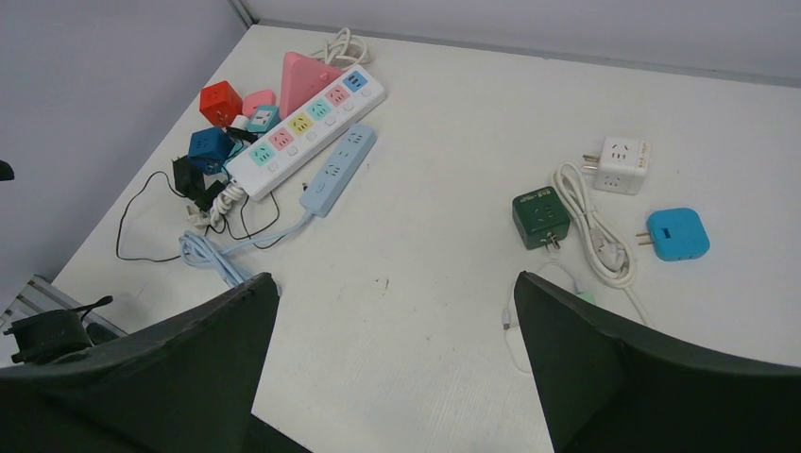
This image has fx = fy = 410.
In the picture, if the dark green socket cube located at 540,216 slid a little to the left, would the sideways gap between the dark green socket cube located at 540,216 and the pale blue power strip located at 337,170 widen? Answer: no
If a robot correctly reported which side of the pale blue power strip the blue square adapter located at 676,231 is on, what did it report, left or right? Answer: right
Suppose the blue square adapter is moved to where the dark green socket cube located at 540,216 now sits. Which way does it go in the image, left or right? Answer: left
